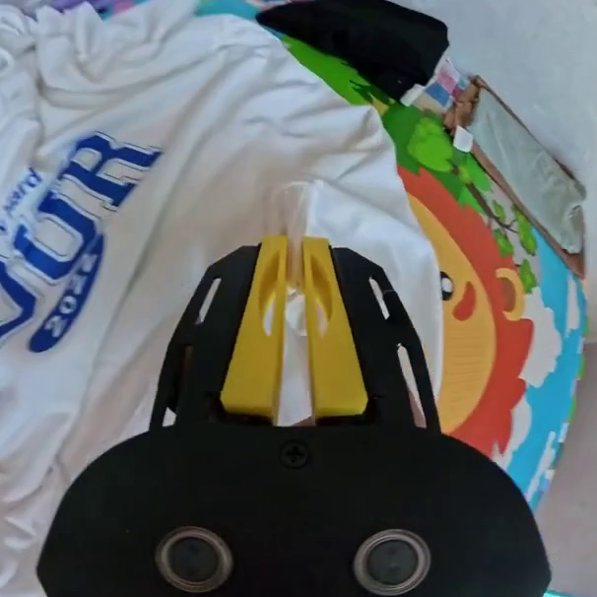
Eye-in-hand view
**Question:** What distance is the point at (494,272) from the camera at in mm? Digits only.
**Answer:** 318

**Question:** what depth is the point at (68,176) at
Give it in mm. Digits only.
**Answer:** 183

**Question:** Which sits in front relative to the camera, the point at (348,391) or the point at (363,69)?
**Answer:** point at (348,391)

**Question:** is the camera less than 200 millimeters away from the point at (514,364)
Return a boolean.
**Answer:** False

**Question:** Estimate the distance that separates the point at (445,177) and the point at (348,391). Give it in mm. Digits only.
**Answer:** 372

